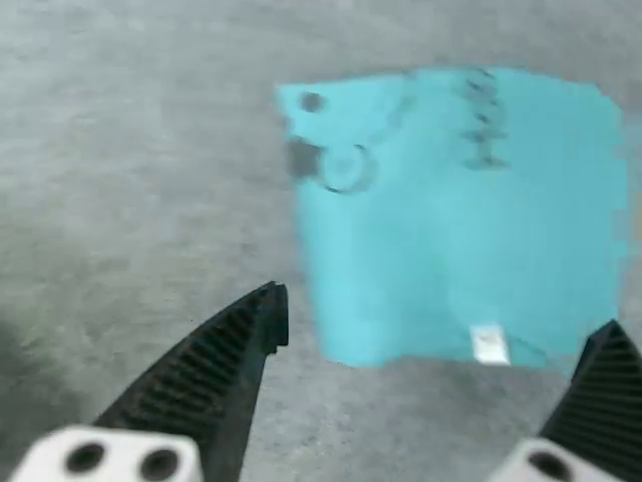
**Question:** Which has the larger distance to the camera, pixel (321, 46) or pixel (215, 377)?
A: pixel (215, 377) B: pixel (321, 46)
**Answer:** B

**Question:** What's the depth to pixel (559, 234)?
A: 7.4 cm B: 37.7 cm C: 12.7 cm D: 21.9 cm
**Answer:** D

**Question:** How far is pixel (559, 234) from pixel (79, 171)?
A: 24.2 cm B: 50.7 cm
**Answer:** A

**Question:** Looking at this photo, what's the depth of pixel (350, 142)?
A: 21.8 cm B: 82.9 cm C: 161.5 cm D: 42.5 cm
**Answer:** A

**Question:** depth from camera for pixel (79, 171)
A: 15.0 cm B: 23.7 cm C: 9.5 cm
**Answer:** B

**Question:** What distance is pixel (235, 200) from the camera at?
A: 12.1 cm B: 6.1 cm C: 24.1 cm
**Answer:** C

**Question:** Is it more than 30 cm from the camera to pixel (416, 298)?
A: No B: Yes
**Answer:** A

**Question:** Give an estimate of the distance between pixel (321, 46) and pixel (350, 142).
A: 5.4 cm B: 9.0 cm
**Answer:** A

